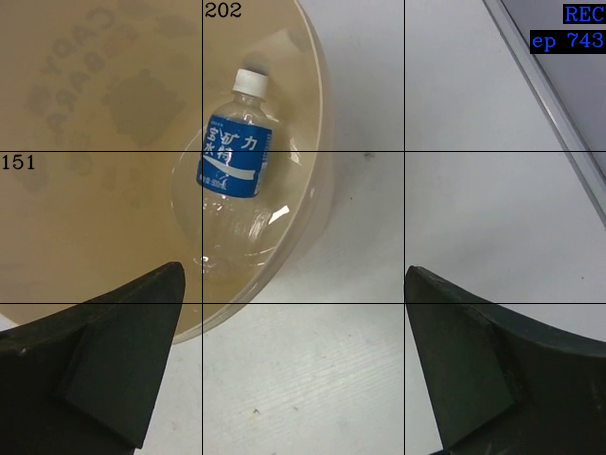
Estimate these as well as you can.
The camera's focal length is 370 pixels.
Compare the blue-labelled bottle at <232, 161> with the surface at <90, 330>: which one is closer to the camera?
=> surface at <90, 330>
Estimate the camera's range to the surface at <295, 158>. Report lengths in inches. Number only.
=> 16.3
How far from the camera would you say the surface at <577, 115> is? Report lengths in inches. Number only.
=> 15.3
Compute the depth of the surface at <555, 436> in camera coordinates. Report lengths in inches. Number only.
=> 2.6
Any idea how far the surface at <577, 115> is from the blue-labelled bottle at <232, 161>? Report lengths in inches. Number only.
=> 14.3
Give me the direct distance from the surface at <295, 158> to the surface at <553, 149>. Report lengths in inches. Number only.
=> 10.4
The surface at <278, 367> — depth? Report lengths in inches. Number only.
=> 16.3
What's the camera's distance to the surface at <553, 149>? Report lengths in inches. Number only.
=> 14.7
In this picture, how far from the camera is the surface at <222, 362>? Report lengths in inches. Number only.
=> 16.7
